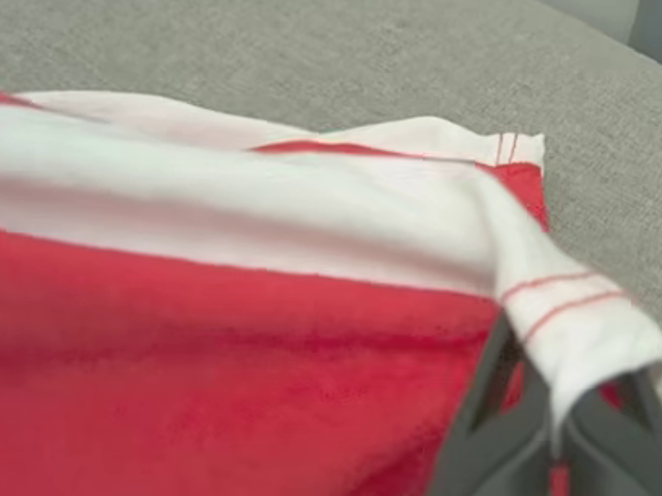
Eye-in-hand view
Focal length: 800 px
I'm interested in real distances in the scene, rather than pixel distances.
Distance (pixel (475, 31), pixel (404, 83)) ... 46 mm
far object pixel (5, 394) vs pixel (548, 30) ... pixel (548, 30)
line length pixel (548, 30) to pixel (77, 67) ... 186 mm
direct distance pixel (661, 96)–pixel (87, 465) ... 246 mm
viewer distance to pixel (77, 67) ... 327 mm
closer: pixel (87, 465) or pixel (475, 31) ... pixel (87, 465)
